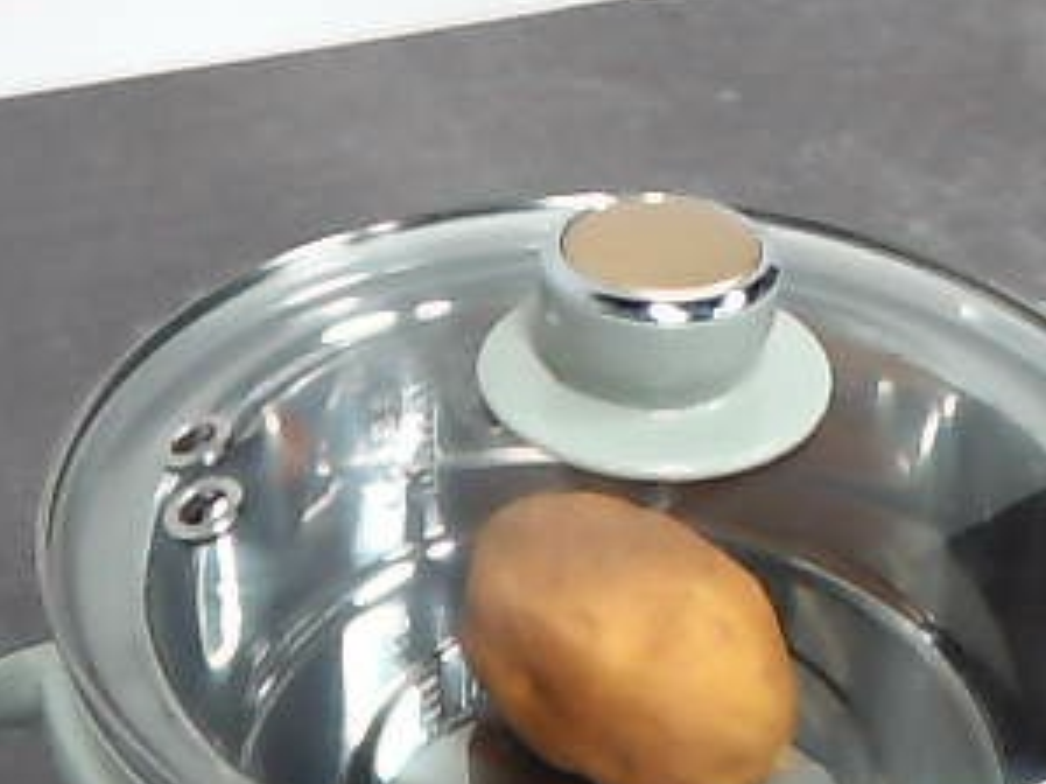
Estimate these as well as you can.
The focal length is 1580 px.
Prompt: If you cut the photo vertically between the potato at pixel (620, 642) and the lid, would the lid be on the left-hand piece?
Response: no

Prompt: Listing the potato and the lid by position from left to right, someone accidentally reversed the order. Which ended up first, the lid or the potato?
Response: the lid

